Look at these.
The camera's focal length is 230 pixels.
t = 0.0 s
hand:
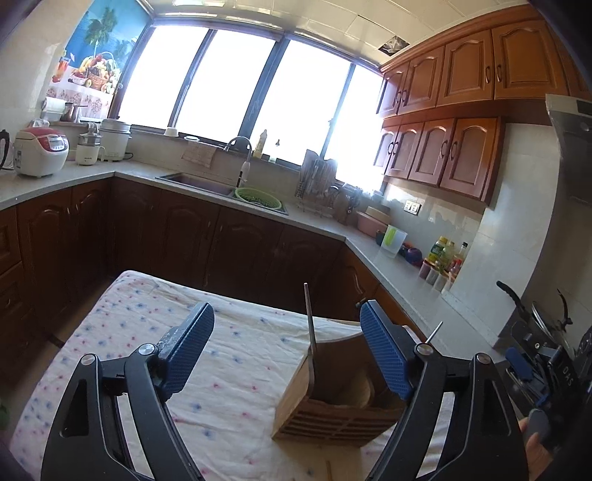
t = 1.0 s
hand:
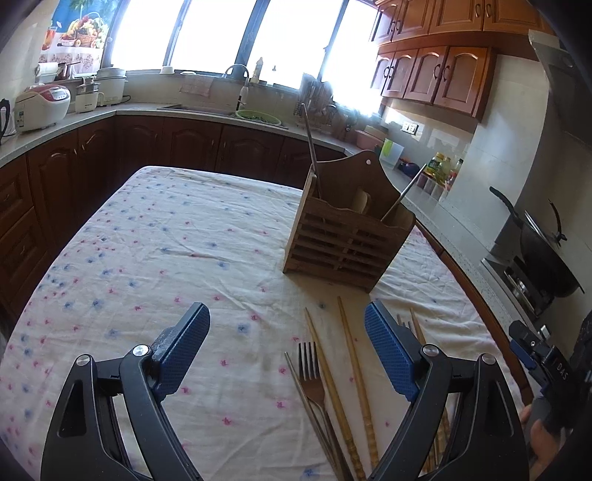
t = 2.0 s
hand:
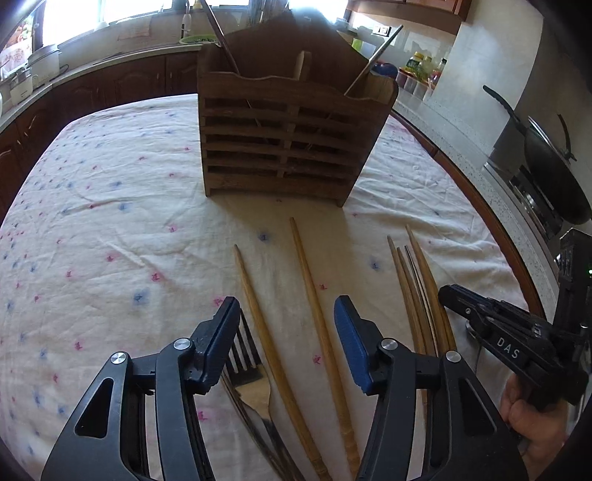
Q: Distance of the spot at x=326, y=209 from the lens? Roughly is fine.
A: about 0.2 m
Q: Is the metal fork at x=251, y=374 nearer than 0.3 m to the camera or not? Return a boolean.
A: true
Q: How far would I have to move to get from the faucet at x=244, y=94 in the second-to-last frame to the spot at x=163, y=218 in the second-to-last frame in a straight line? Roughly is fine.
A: about 1.4 m
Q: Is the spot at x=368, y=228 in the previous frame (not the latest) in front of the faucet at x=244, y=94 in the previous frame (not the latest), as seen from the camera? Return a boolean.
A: true
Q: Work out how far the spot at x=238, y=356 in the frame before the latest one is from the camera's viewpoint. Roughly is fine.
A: about 0.2 m
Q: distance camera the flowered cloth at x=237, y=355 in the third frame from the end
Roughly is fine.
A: about 0.3 m
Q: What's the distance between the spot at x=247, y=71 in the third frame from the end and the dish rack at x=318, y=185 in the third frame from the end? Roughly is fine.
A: about 1.2 m
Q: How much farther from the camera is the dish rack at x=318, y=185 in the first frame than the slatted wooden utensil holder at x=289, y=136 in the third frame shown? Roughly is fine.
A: 1.4 m
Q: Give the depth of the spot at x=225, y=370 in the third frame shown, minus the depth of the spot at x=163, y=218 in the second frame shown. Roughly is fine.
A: -0.2 m
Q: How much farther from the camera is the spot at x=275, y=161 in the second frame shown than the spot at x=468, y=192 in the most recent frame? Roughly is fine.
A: 0.9 m
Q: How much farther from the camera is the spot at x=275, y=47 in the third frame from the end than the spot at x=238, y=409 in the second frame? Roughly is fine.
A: 1.3 m
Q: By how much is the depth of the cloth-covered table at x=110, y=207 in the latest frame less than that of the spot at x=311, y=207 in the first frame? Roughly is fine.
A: 1.4 m
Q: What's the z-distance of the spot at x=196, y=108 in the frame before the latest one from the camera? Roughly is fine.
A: about 1.4 m
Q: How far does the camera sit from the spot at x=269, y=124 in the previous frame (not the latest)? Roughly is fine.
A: about 1.2 m
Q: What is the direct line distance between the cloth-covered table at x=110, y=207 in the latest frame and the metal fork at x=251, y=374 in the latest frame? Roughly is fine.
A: about 0.2 m
